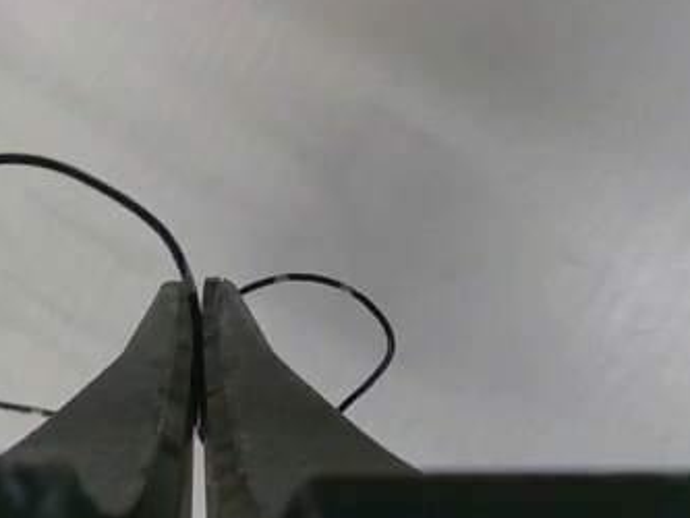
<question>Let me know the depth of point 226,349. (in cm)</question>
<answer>approx. 10.7 cm</answer>
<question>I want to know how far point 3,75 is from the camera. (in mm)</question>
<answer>approx. 219 mm</answer>
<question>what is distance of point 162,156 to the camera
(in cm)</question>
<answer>approx. 21.5 cm</answer>
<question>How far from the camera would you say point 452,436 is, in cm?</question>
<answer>approx. 21.3 cm</answer>
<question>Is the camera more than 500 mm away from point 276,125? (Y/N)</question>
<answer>N</answer>
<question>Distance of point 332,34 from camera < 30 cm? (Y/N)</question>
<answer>Y</answer>
